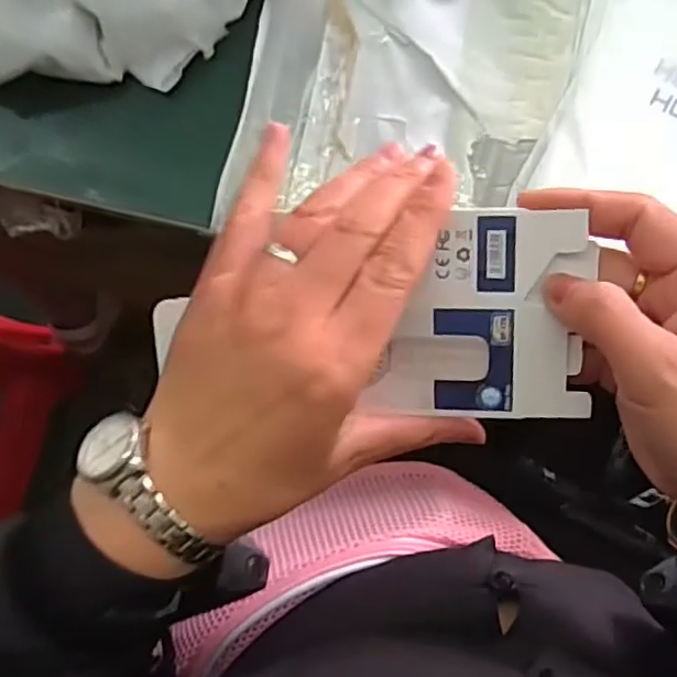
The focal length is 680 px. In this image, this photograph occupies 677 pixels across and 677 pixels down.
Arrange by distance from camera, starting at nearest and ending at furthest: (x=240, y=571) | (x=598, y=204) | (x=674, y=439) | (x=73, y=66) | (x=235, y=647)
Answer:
(x=674, y=439) → (x=598, y=204) → (x=240, y=571) → (x=235, y=647) → (x=73, y=66)

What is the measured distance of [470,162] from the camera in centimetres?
37.8

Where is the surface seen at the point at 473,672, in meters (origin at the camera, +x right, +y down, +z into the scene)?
(0.051, 0.125, 0.240)

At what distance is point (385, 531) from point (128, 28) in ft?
0.989

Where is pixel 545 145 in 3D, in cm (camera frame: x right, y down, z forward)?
(11.5, -10.5, 37.0)

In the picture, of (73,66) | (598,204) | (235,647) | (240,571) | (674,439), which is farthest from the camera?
(73,66)

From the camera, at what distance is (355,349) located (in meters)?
0.256

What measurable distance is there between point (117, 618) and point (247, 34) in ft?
1.011

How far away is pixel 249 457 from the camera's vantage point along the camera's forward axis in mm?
263

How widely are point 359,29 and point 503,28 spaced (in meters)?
0.080

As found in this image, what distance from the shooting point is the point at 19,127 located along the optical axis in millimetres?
437

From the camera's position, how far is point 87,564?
0.280 m

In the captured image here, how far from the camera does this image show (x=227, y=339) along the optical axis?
0.268 meters

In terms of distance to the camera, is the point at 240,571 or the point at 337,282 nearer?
the point at 337,282

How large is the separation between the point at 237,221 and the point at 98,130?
179 millimetres

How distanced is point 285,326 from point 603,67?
0.812 ft

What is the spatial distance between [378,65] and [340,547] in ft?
0.883

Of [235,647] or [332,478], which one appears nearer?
[332,478]

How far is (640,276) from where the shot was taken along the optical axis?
267mm

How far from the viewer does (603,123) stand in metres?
0.366

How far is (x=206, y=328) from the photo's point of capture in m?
0.277

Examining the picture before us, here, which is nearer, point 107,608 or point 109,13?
point 107,608

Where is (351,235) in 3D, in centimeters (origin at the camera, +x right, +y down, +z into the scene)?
(0.7, -3.9, 26.8)
